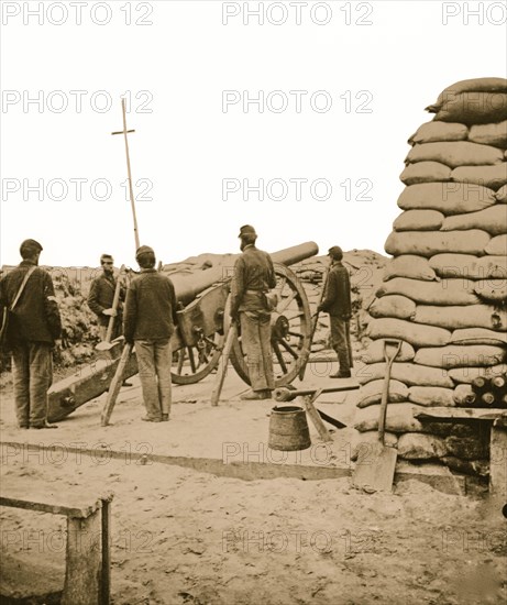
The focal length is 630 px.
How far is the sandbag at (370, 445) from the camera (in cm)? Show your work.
Endpoints: (351, 450), (396, 438)
Real size ≈ 33.4 cm
Size in pixels = √((396 - 351)² + (450 - 438)²) = 47 px
Distance from the camera = focal length · real size / size in pixels = 630 · 33.4 / 47 = 447.7 cm
